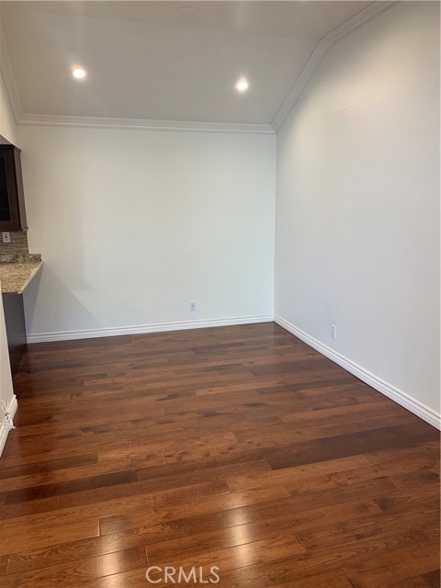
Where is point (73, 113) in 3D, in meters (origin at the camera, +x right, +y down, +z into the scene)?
(-1.52, -1.86, 4.07)

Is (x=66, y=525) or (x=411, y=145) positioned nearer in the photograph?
(x=66, y=525)

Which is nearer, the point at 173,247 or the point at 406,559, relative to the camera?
the point at 406,559

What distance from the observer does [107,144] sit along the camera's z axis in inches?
170

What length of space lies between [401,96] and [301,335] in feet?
8.24

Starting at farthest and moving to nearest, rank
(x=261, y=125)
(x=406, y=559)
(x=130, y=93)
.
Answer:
(x=261, y=125)
(x=130, y=93)
(x=406, y=559)

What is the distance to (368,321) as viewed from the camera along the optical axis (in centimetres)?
323

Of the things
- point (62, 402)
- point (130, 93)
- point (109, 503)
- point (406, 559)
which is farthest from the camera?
point (130, 93)

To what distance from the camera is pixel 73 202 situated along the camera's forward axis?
431 centimetres

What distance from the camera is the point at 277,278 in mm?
4984

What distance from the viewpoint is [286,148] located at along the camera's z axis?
14.9 feet

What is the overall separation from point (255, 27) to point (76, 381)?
3.24 m

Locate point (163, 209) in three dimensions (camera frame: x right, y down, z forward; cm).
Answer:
(-66, -98, 458)

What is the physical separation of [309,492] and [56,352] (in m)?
3.05

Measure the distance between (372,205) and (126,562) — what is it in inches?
111

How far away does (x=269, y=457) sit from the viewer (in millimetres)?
2301

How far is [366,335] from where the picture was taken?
10.8ft

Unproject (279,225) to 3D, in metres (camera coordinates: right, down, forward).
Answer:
(0.73, -0.84, 4.83)

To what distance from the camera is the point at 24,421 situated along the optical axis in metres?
2.71

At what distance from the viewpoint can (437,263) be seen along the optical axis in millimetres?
2506

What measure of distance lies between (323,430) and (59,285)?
3.25 meters

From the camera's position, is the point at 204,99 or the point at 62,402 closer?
the point at 62,402

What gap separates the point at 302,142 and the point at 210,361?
2.46 meters
